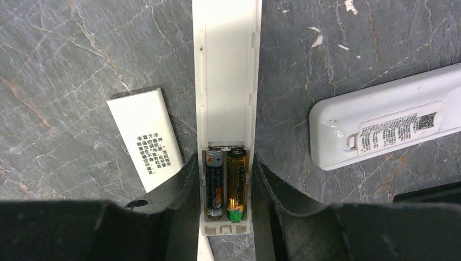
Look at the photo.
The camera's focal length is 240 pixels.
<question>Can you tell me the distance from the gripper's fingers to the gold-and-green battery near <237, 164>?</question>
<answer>about 2.8 centimeters</answer>
